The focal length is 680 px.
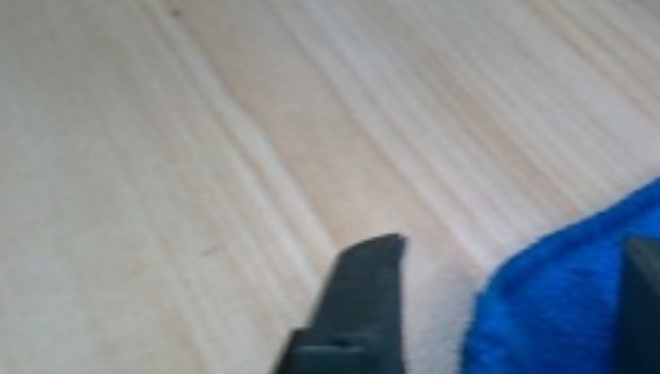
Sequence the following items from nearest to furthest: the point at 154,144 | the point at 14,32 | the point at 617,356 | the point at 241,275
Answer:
the point at 617,356, the point at 241,275, the point at 154,144, the point at 14,32

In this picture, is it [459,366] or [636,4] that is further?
[636,4]

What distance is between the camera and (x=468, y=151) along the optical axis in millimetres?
133

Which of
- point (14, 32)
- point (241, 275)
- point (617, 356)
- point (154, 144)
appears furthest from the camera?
point (14, 32)

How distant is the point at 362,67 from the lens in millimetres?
150

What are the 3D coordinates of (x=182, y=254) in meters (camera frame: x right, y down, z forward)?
(-0.026, 0.013, 0.130)

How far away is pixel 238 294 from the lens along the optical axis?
0.123m

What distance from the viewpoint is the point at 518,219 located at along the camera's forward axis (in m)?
0.122

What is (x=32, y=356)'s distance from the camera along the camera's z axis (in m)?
0.123

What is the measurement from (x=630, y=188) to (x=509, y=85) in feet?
0.113

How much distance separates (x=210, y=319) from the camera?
0.121 metres

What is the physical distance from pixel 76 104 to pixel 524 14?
9.9 cm

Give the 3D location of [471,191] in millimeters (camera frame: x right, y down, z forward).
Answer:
(27, 1, 128)

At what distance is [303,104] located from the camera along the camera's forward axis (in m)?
0.147

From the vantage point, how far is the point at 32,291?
0.131 metres

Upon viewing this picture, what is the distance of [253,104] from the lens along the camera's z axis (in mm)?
149

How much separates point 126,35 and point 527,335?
113 mm

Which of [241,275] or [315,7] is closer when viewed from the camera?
[241,275]

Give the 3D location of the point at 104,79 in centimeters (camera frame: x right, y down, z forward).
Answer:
(-4.7, -2.3, 15.9)

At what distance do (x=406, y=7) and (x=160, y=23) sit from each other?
2.22 inches

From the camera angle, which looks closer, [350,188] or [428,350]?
[428,350]
